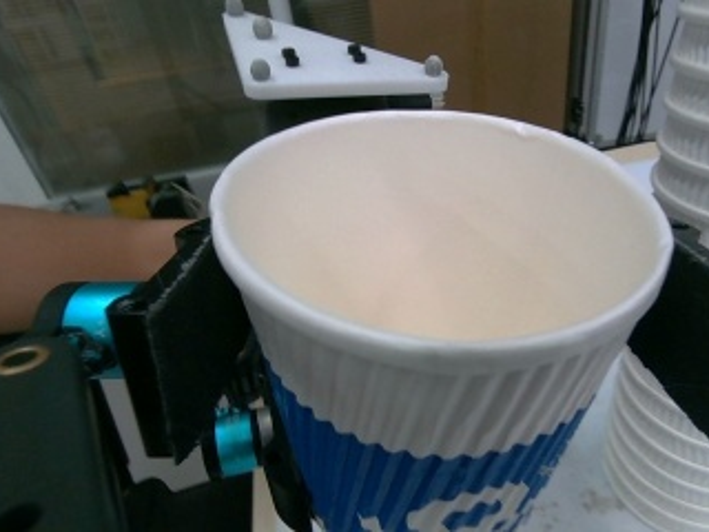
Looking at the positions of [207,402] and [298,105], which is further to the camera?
[298,105]

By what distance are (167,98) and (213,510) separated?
7.913ft

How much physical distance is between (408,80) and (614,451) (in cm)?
22.3

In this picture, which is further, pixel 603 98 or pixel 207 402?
pixel 603 98

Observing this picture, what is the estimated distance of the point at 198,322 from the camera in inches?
3.20

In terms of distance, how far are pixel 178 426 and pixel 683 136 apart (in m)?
0.172

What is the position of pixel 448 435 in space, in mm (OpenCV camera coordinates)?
(13, 23, 64)

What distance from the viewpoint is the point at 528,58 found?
1.956m

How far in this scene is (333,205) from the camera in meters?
0.107

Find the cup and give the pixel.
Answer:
(444, 322)

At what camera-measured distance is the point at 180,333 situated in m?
0.076

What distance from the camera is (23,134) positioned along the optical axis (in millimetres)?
2387

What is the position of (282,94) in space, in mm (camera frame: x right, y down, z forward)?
(-19, -46, 131)

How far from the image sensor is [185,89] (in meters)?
2.501

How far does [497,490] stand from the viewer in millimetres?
74

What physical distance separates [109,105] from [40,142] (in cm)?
36.8

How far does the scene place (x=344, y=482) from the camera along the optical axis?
82 millimetres
